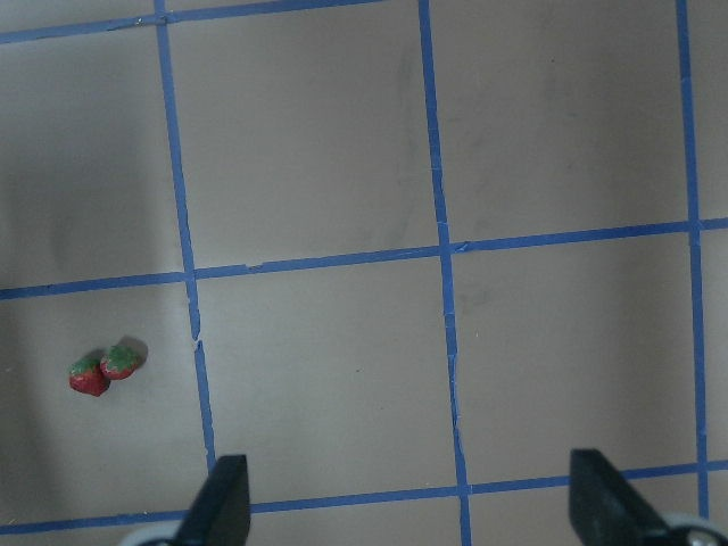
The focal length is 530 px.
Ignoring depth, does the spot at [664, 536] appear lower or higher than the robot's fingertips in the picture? Lower.
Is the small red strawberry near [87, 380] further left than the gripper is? Yes.
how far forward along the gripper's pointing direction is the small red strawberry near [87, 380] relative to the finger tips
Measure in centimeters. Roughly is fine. 32
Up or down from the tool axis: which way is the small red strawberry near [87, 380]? down
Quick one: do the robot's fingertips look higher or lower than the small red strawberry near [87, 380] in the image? Lower.
